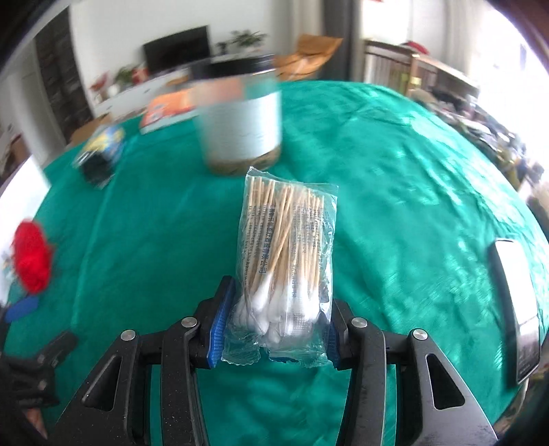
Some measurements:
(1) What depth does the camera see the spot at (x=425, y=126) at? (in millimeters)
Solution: 310 mm
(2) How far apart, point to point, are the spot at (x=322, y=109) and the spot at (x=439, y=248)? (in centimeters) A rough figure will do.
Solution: 30 cm
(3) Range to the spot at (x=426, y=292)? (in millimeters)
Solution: 123 mm
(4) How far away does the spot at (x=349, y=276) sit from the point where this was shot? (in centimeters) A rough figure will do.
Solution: 14 cm
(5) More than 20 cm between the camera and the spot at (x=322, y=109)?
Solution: yes
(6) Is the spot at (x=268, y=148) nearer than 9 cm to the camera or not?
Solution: no
